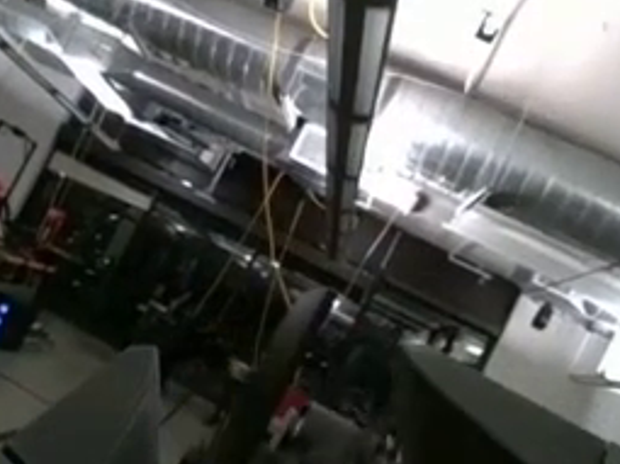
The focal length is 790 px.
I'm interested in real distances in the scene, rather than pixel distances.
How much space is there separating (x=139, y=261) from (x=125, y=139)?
0.890 meters

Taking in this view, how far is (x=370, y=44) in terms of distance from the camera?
2570 millimetres

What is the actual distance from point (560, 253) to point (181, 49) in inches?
108.90

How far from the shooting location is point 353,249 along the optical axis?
5652 millimetres

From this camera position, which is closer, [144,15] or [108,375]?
[108,375]

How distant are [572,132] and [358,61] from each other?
2.187m

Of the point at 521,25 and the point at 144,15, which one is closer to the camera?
the point at 521,25

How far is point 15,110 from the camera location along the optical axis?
544.5 cm

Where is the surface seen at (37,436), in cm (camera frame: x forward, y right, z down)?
(7.4, -2.7, 2.0)

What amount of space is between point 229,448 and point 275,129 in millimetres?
4371

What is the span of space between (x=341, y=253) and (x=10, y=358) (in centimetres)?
259.7

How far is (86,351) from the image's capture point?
5.602 metres

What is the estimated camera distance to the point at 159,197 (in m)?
5.632

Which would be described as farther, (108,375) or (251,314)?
(251,314)

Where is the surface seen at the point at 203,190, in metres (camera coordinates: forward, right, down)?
(5.630, -0.787, -0.296)

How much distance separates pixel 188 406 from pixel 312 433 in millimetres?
5331

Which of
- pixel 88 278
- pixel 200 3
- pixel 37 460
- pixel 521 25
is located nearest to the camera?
pixel 37 460

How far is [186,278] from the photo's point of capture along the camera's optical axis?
5.608 metres

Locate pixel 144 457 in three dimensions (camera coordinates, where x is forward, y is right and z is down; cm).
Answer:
(9.0, -1.9, 2.6)

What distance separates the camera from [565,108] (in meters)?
4.325

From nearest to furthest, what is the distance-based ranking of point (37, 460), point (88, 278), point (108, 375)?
point (37, 460) → point (108, 375) → point (88, 278)

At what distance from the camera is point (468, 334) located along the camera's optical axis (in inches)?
220.40

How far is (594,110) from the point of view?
13.776 feet
